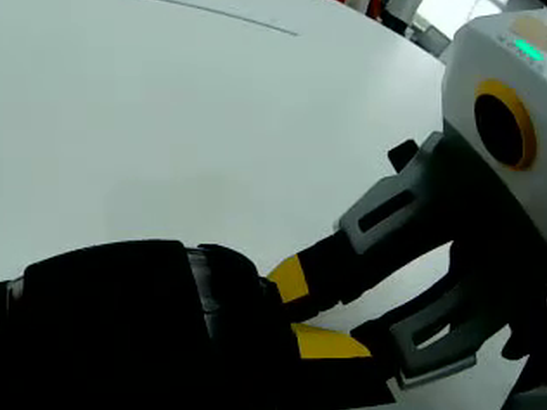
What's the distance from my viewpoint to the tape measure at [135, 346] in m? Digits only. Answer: 0.062
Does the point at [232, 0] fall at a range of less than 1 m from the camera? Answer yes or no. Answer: Yes
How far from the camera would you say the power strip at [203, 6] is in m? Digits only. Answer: 0.406
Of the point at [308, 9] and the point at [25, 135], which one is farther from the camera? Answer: point at [308, 9]
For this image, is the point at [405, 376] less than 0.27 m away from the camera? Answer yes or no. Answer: Yes
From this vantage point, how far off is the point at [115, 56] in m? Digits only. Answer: 0.254
